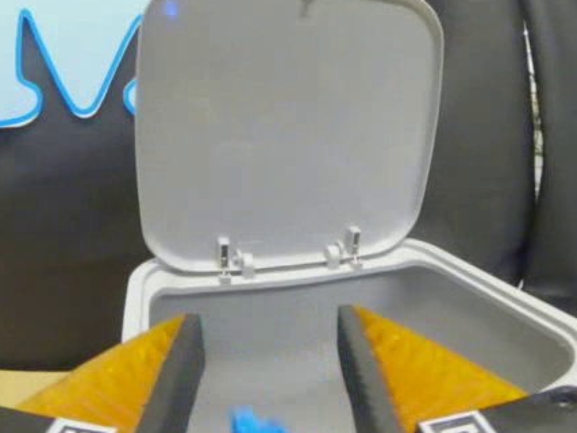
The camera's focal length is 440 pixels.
> what's the real distance the surface at x=270, y=22 to the grey bin at x=550, y=336
Don't use digits.
twenty-six centimetres
> Looking at this photo, what's the depth of the grey bin at x=550, y=336? Don't use digits.
twenty centimetres
> Depth estimate for the surface at x=61, y=214, please. Don't use digits.
forty-five centimetres
> Find which of the surface at x=520, y=317 and the surface at x=379, y=61 lies farther from the camera.
the surface at x=379, y=61
> Is the surface at x=31, y=366 further back in the scene than the surface at x=381, y=215? (Y/N)
Y
